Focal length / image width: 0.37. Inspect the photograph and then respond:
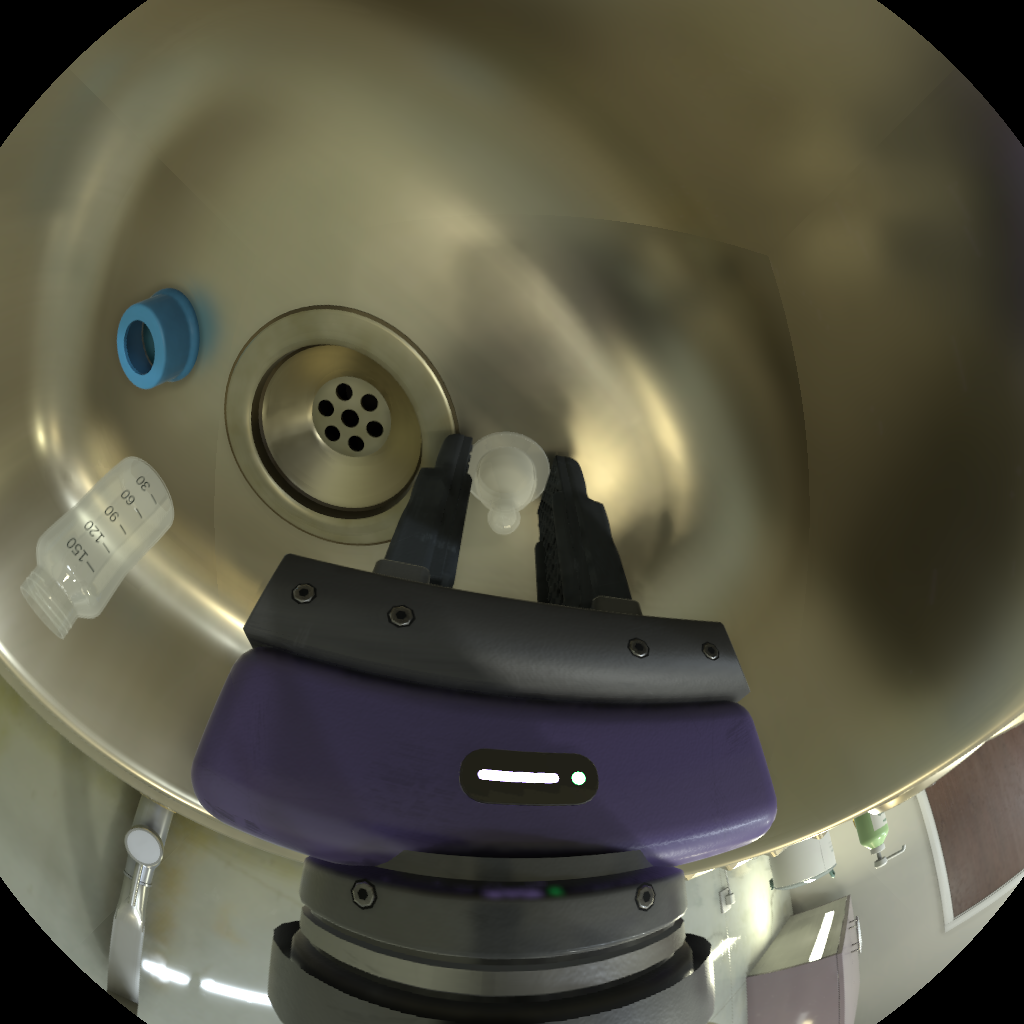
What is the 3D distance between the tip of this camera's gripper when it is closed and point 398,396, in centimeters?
5.8

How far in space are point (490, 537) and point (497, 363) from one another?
0.081 metres

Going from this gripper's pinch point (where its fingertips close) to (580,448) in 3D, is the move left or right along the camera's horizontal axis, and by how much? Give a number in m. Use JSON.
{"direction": "right", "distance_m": 0.030}

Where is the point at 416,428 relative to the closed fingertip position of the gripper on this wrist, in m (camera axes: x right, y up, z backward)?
(-0.039, 0.021, -0.004)

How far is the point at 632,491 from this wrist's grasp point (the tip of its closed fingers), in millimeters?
56

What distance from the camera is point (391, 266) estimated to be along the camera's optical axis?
10.8cm

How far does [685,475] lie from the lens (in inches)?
6.07

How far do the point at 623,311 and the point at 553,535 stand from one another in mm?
81

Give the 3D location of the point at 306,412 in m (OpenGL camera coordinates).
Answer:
(-0.102, 0.049, -0.165)

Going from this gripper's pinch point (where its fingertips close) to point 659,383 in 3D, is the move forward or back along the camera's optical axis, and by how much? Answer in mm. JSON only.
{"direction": "back", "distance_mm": 23}

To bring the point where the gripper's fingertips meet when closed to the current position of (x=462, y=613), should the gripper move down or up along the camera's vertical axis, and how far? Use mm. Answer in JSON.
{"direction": "down", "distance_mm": 32}

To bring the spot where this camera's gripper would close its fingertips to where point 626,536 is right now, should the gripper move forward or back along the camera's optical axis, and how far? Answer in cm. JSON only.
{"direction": "forward", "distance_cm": 2.3}

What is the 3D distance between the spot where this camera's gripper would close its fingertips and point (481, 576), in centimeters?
6.4

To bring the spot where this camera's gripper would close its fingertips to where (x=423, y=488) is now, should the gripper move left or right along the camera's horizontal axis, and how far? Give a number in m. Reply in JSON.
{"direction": "left", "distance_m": 0.023}

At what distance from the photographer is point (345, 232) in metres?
0.098

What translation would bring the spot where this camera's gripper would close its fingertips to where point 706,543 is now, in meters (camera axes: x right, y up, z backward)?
(0.098, -0.030, -0.018)

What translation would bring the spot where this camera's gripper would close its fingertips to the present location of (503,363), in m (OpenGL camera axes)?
(-0.001, 0.039, 0.023)

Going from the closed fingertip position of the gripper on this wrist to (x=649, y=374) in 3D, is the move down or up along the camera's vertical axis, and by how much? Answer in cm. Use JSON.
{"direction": "up", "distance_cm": 3.6}

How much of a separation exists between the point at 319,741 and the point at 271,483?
15.9 cm

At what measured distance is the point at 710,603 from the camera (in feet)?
0.581
